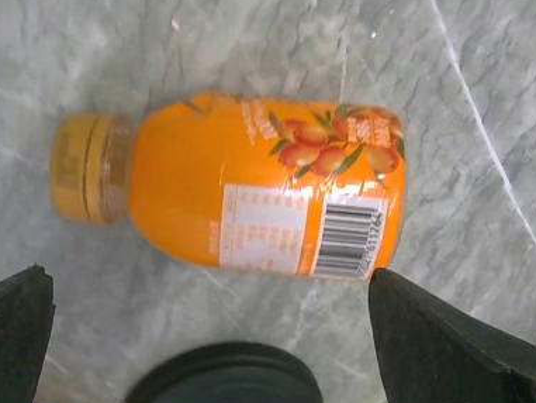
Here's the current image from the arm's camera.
Q1. Should the camera swing right or left to carry the orange cap @ (x=78, y=154) away from the centre of the view?
A1. Right

Q2. After rotating this photo by 180 degrees, is the orange cap @ (x=78, y=154) to the left or right of the bottle @ (x=234, y=182)?
A2. Right

